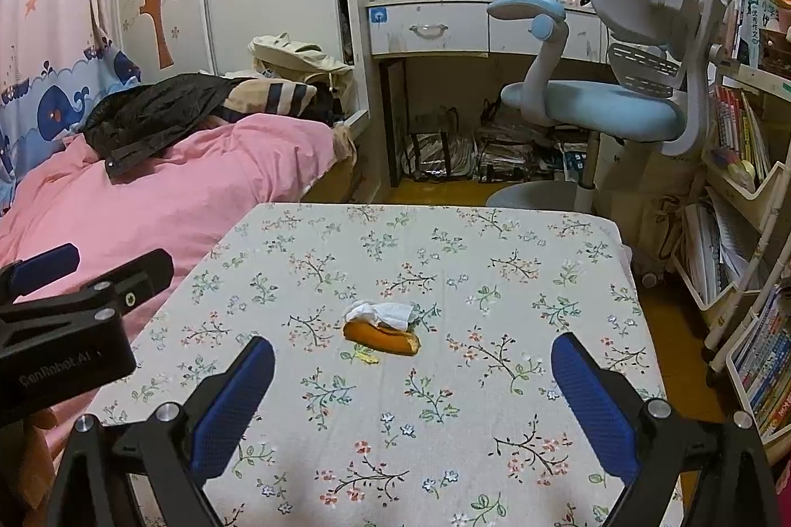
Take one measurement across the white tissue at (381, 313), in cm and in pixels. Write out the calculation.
Real size ~ 5.0 cm
Endpoints: (351, 308), (410, 318)
Size in the image = sqrt((410 - 351)**2 + (318 - 308)**2) = 60 px
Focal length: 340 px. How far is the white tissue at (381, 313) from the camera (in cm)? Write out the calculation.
Distance from the camera = focal length * real size / size in the image = 340 * 5.0 / 60 = 28.3 cm
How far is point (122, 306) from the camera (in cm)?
8.9
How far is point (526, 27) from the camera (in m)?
0.96
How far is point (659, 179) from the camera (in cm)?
77.5
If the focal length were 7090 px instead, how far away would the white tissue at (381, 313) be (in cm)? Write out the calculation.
Distance from the camera = focal length * real size / size in the image = 7090 * 5.0 / 60 = 590.8 cm
